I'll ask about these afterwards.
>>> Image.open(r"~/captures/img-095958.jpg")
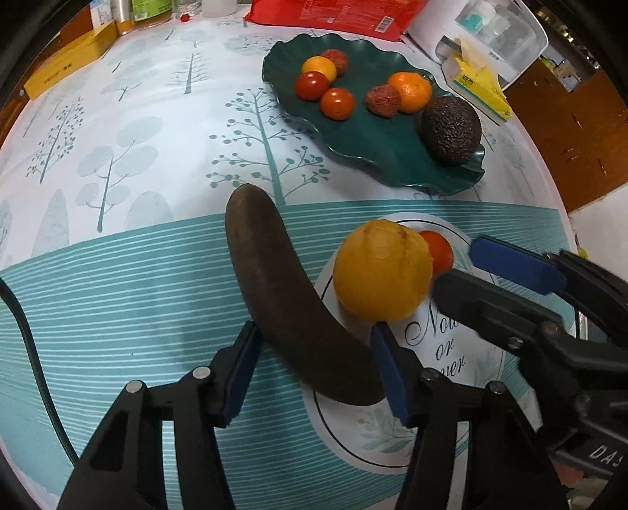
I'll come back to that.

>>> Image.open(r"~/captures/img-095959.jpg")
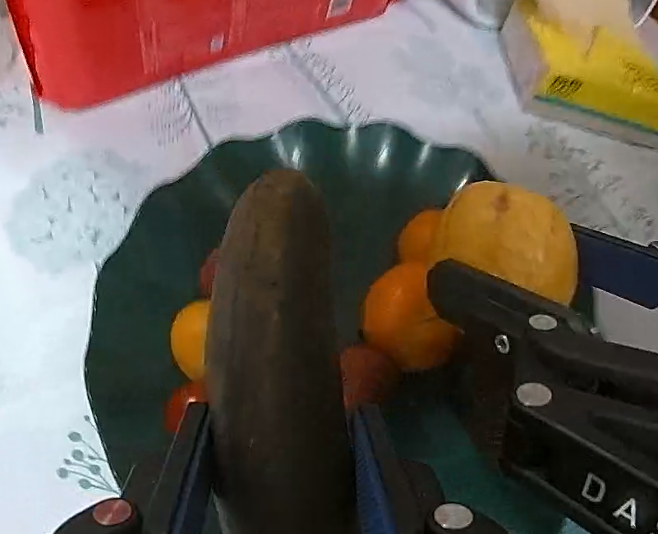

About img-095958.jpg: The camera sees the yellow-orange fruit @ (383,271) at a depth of 10.1cm.
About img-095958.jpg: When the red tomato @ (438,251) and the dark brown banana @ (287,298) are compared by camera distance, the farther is the red tomato.
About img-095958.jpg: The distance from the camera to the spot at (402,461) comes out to 12.4cm.
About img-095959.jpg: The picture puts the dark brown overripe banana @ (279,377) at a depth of 9.7cm.
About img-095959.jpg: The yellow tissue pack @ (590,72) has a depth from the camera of 30.5cm.
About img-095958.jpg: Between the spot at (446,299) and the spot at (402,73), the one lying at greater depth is the spot at (402,73).
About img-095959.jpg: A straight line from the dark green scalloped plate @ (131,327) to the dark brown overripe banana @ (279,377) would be 13.1cm long.
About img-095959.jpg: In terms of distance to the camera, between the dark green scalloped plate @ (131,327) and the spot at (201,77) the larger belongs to the spot at (201,77).
